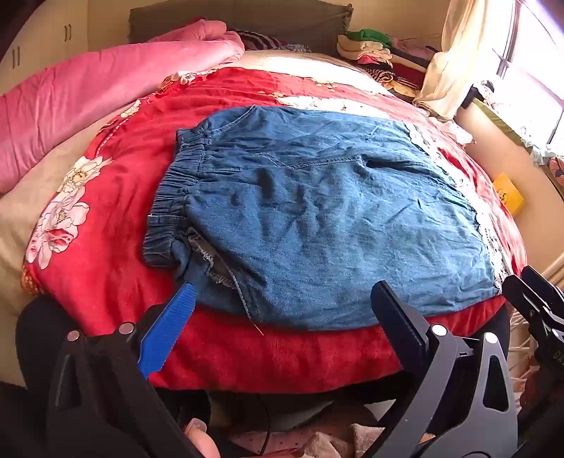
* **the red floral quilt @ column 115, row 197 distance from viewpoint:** 0.19m
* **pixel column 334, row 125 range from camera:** 0.34m
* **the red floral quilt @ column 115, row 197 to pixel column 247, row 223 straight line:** 0.16m
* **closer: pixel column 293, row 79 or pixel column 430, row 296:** pixel column 430, row 296
